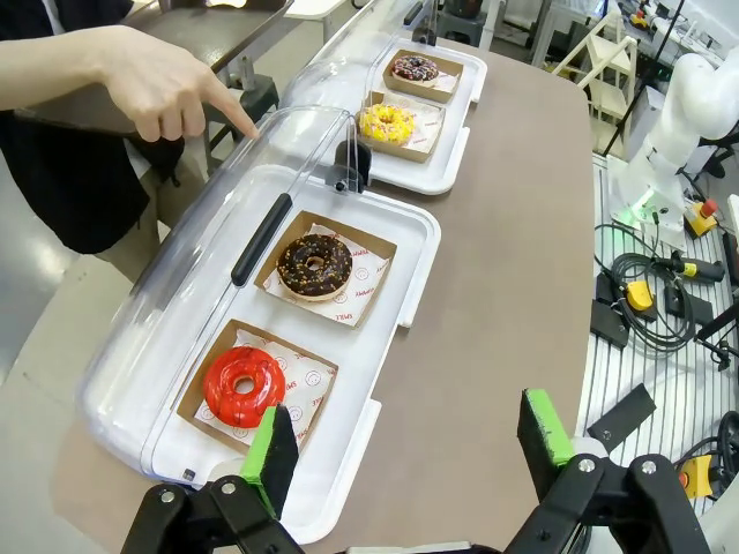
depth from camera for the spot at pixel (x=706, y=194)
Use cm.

198.8 cm.

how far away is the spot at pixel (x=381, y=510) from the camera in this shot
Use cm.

40.6 cm.

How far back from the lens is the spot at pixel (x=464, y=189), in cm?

64.4 cm.

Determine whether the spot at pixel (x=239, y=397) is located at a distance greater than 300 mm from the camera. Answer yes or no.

Yes.

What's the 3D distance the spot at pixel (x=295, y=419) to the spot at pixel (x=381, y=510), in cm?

14.1 cm.

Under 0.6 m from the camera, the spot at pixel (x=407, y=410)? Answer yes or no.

Yes.

